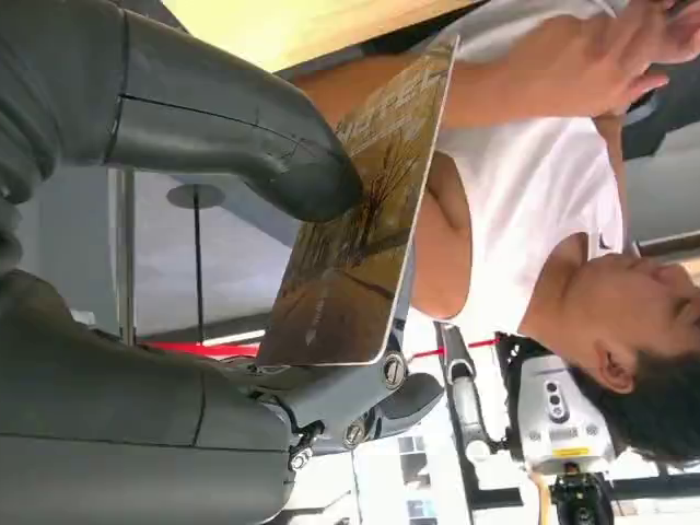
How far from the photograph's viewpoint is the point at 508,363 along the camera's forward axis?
5.596 ft

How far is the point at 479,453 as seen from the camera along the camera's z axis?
1656mm

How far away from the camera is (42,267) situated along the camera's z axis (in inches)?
41.24

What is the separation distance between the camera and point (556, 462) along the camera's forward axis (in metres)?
1.514

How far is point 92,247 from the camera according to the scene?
110.9cm

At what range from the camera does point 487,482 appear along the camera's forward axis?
14.924ft

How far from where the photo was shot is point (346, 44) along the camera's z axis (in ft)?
1.674
